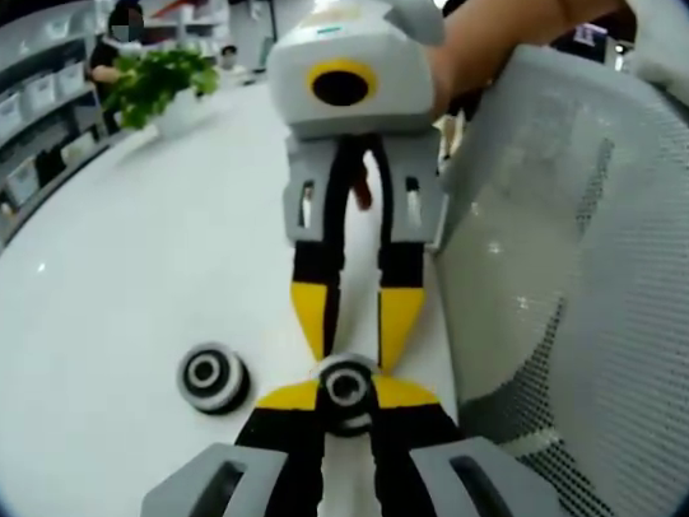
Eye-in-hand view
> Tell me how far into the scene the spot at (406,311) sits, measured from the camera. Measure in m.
Approx. 0.131 meters
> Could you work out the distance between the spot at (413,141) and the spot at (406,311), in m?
Approx. 0.085 meters
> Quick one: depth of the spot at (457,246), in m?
Approx. 0.236 meters
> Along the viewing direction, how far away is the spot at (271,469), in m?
Approx. 0.052 meters
